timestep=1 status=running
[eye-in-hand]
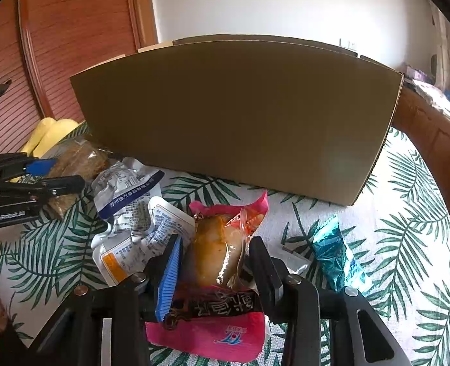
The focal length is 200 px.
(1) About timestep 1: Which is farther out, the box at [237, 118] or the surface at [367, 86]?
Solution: Farther: the box at [237, 118]
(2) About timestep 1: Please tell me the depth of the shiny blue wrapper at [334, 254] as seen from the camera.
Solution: It's roughly 109mm from the lens.
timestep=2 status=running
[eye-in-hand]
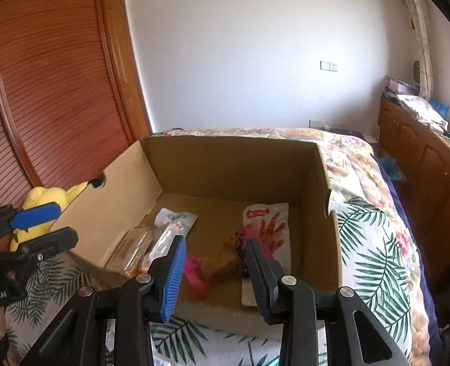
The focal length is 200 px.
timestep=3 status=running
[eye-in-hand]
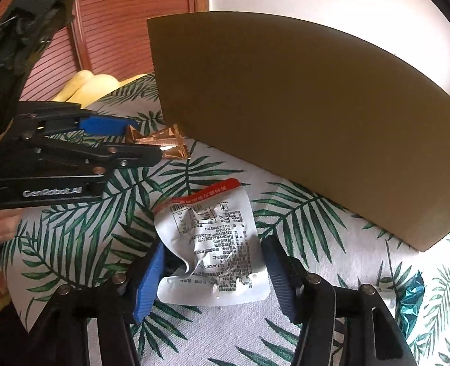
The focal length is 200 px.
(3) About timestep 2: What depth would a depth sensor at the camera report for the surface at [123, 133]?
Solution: About 1120mm.
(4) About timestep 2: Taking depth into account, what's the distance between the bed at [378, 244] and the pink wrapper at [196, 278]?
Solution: Looks like 289mm.
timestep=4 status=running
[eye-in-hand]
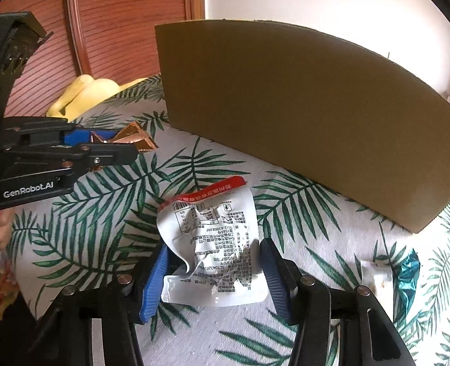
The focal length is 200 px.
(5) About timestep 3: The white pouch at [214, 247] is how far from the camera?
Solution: That's 106mm.
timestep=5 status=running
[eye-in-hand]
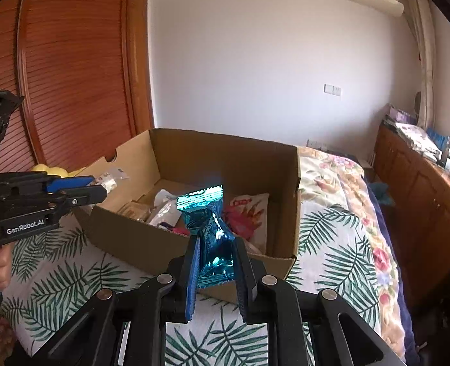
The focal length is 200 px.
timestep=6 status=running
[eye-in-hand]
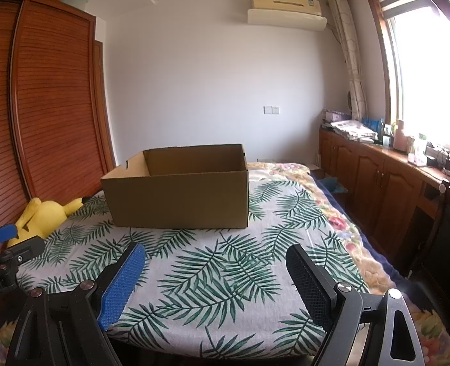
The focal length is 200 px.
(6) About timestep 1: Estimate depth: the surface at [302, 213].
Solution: I'd estimate 155mm.
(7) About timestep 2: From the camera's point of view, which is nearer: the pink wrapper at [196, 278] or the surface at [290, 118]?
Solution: Pretty sure it's the pink wrapper at [196, 278].
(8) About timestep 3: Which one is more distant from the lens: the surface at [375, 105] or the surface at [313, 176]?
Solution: The surface at [313, 176] sits farther back.
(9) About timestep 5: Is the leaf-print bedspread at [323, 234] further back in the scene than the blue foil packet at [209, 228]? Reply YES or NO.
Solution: YES.
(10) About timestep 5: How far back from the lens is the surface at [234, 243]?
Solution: It's roughly 111mm from the lens.
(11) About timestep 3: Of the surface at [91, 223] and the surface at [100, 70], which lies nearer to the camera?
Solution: The surface at [91, 223] is closest.
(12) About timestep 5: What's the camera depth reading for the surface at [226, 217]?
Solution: Looks like 313mm.
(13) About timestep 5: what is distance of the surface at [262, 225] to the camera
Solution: The surface at [262, 225] sits about 309mm away.
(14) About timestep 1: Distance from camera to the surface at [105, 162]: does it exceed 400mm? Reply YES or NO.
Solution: NO.
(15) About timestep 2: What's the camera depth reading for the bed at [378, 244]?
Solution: 240mm.
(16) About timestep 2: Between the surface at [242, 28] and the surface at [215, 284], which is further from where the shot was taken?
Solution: It's the surface at [242, 28].
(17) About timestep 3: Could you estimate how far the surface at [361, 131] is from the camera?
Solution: Around 95mm.
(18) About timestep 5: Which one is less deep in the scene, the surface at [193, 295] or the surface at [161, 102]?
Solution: That's the surface at [193, 295].
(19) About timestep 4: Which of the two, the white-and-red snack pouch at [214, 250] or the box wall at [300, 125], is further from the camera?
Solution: The box wall is further.
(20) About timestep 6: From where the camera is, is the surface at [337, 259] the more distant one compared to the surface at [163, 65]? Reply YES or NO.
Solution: NO.
